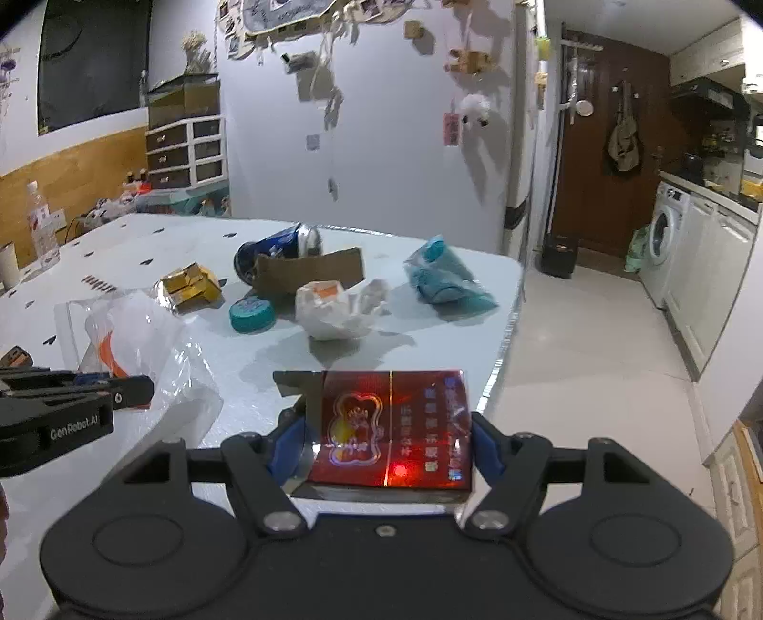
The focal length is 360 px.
need width of the white plastic wrapper located at (329, 313) ~4.7 cm
how big is the white plastic wrapper located at (329, 313) lengthwise ~7.8 cm
What distance is the teal round lid located at (252, 313) from the camera at? ~34.4 cm
Estimate depth: the white plastic wrapper located at (329, 313). ~29.0 cm
If you stretched a string from the white plastic wrapper located at (329, 313) straight to the teal round lid located at (252, 313), how long would it be? ~10.6 cm
